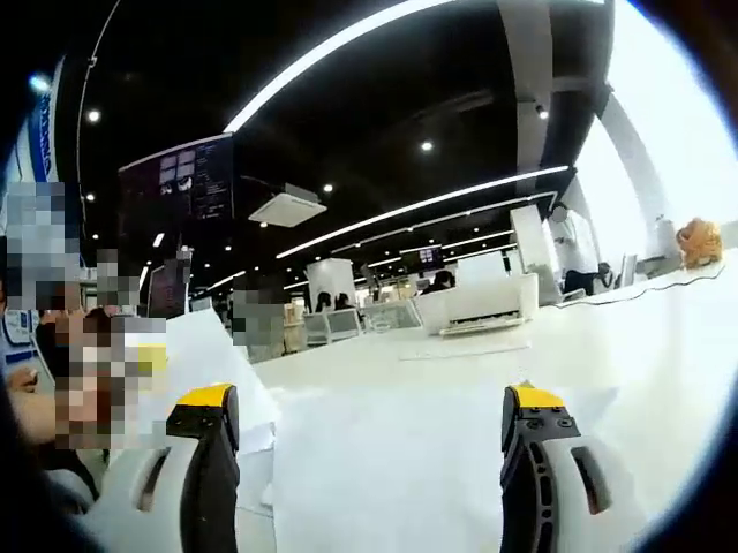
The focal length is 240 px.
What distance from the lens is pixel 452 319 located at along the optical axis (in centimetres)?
78.3

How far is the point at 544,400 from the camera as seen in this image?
75mm

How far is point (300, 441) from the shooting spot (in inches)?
7.99

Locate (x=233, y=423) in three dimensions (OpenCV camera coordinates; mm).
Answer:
(-62, 65, 84)

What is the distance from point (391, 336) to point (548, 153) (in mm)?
4047

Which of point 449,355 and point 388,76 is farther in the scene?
point 388,76

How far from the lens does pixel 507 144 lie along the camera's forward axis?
2.681m

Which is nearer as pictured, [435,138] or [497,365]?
[497,365]

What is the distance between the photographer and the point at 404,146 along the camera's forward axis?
282.3cm

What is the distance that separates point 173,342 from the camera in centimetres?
29.2

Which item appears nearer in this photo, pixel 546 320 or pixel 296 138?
pixel 546 320

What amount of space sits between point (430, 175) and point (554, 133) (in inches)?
85.60

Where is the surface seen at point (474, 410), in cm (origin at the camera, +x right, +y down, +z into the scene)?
(11.4, 14.2, 21.8)

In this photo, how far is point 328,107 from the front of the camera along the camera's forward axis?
203.5cm

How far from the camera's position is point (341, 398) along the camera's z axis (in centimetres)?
33.5

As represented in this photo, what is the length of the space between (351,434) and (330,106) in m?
2.684

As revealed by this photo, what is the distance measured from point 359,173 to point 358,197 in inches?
27.97

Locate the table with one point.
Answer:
(646,357)
